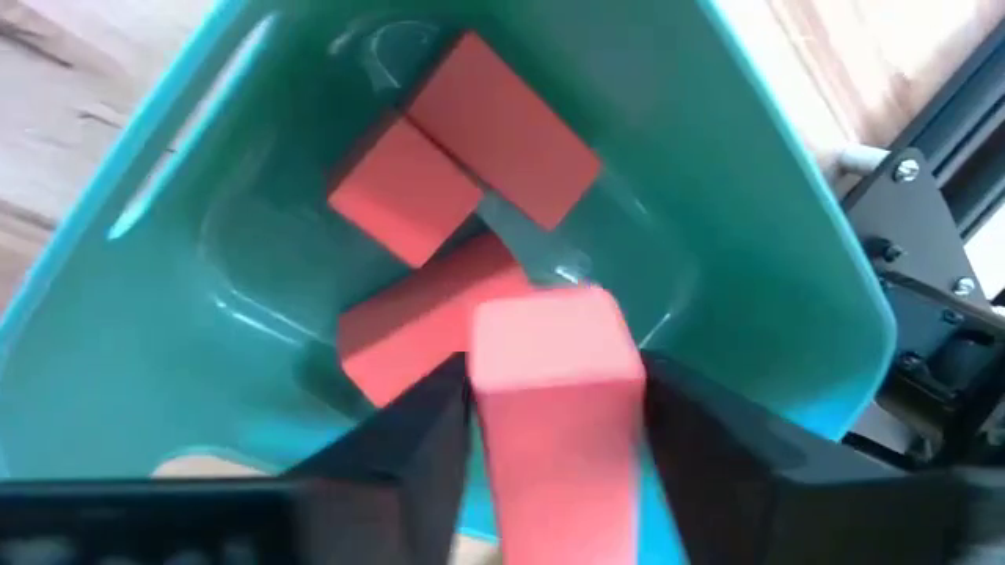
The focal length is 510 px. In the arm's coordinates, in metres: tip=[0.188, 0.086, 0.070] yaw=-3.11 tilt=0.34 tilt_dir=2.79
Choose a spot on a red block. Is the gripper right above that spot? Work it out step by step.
Red block: at (476, 109)
Going straight down, the gripper lands at: (560, 370)
Gap right in the picture ≈ -0.003 m
Gap up in the picture ≈ 0.045 m
Picture right, in the arm's axes = (cos(yaw), sin(yaw)) = (cos(-3.11), sin(-3.11)) = (-1.000, -0.032)
Picture up, in the arm's axes = (-sin(yaw), cos(yaw)) = (0.032, -1.000)
Move = gap right · picture right + gap up · picture up = -0.003 · (-1.000, -0.032) + 0.045 · (0.032, -1.000) = (0.004, -0.045) m
Goal = tip + move = (0.188, 0.086) + (0.004, -0.045) = (0.192, 0.041) m
Distance to move = √(0.004² + (-0.045)²) = 0.045 m
Lined up (within 0.02 m)? 0.045 ≥ 0.02, so no
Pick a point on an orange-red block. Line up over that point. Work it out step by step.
Orange-red block: at (405, 196)
Going straight down, the gripper lands at: (560, 370)
Gap right in the picture ≈ -0.024 m
Gap up in the picture ≈ 0.025 m
Picture right, in the arm's axes = (cos(yaw), sin(yaw)) = (cos(-3.11), sin(-3.11)) = (-1.000, -0.032)
Picture up, in the arm's axes = (-sin(yaw), cos(yaw)) = (0.032, -1.000)
Move = gap right · picture right + gap up · picture up = -0.024 · (-1.000, -0.032) + 0.025 · (0.032, -1.000) = (0.025, -0.024) m
Goal = tip + move = (0.188, 0.086) + (0.025, -0.024) = (0.213, 0.062) m
Distance to move = √(0.025² + (-0.024)²) = 0.035 m
Lined up to begin with (within 0.02 m)? 0.035 ≥ 0.02, so no
